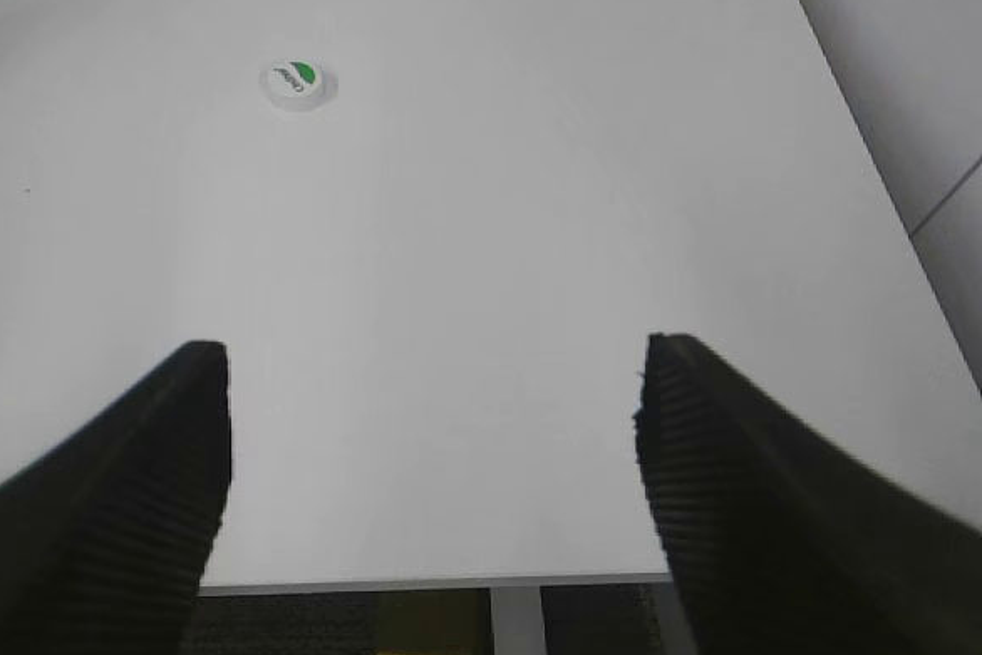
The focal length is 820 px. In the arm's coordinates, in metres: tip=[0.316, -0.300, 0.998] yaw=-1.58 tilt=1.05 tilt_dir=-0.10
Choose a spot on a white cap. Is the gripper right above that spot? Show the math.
White cap: at (295, 86)
Spot straight below the gripper: (345, 653)
Gap right in the picture ≈ -0.042 m
Gap up in the picture ≈ 0.282 m
Picture right, in the arm's axes = (cos(yaw), sin(yaw)) = (cos(-1.58), sin(-1.58)) = (-0.009, -1.000)
Picture up, in the arm's axes = (-sin(yaw), cos(yaw)) = (1.000, -0.009)
Move = gap right * picture right + gap up * picture up = -0.042 * (-0.009, -1.000) + 0.282 * (1.000, -0.009) = (0.282, 0.039) m
Target = tip + move = (0.316, -0.300) + (0.282, 0.039) = (0.598, -0.261) m
Length of the move = sqrt(0.282^2 + 0.039^2) = 0.285 m
Lined up (within 0.02 m)? 0.285 >= 0.02, so no
